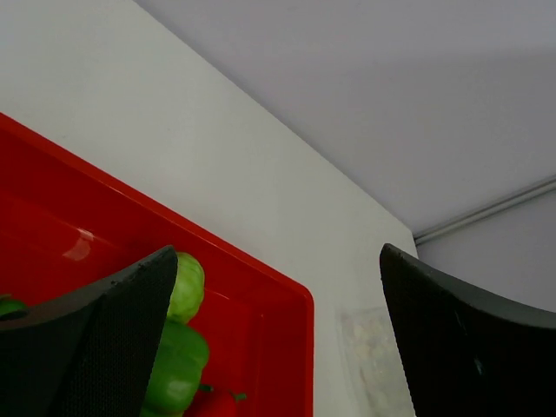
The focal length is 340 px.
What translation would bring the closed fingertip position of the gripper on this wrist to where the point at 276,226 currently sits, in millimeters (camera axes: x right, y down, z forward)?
(-2, 14, 407)

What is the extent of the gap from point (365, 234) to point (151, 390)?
617 millimetres

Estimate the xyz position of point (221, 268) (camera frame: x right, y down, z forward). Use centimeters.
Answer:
(-6.3, 6.8, 37.3)

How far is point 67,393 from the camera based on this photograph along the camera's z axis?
7.4 centimetres

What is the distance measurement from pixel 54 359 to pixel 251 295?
35.4cm

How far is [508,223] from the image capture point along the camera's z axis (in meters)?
0.900

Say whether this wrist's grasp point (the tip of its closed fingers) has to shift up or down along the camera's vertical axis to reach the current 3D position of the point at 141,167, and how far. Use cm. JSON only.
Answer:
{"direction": "up", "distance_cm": 6.7}

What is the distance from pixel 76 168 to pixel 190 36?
1.422 ft

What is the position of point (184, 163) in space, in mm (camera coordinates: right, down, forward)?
(-131, -60, 472)

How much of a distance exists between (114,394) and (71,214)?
0.874ft

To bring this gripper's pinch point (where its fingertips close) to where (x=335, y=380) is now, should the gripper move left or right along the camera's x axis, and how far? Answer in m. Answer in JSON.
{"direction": "right", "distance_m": 0.086}

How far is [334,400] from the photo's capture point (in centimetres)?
47.1

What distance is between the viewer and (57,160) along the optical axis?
0.894ft

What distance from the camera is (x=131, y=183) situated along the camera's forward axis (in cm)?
39.6

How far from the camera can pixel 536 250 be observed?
825 mm

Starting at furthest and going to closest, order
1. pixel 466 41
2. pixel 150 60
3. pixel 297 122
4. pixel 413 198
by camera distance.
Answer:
1. pixel 413 198
2. pixel 297 122
3. pixel 466 41
4. pixel 150 60

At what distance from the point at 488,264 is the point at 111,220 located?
929 millimetres

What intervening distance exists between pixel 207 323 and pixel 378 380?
1.145 ft

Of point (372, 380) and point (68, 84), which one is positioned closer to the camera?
point (68, 84)

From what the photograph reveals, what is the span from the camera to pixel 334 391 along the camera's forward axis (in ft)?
1.578

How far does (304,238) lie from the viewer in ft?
1.967

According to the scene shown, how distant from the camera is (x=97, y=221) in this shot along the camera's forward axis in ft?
1.051

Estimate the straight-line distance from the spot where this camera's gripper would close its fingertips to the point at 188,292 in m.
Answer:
0.182

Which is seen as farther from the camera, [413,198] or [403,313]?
[413,198]

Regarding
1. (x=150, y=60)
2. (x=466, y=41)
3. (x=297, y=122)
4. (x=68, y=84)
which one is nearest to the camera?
(x=68, y=84)

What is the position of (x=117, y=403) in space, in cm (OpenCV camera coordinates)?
(-4.6, 5.7, 9.6)

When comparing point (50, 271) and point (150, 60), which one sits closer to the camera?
point (50, 271)
